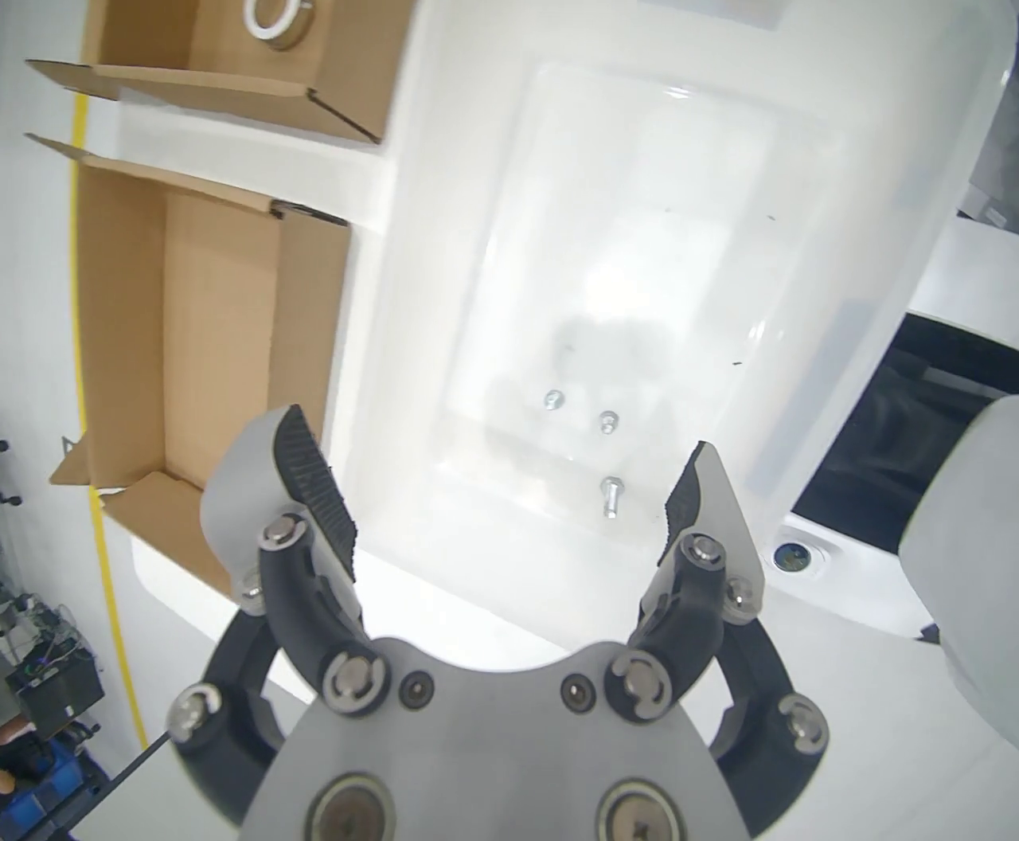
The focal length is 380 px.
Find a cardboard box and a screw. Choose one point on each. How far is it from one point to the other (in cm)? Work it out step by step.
Cardboard box: at (210, 290), depth ≈ 32.5 cm
Screw: at (614, 486), depth ≈ 25.4 cm
Gap across the image ≈ 36.8 cm
Depth gap = 32.5 − 25.4 = 7.1 cm
Total distance = √(gap across the image² + depth gap²) = √(36.8² + 7.1²) = 37.5 cm
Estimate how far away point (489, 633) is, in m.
0.329
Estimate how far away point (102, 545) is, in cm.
186.6
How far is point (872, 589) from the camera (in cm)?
23.5
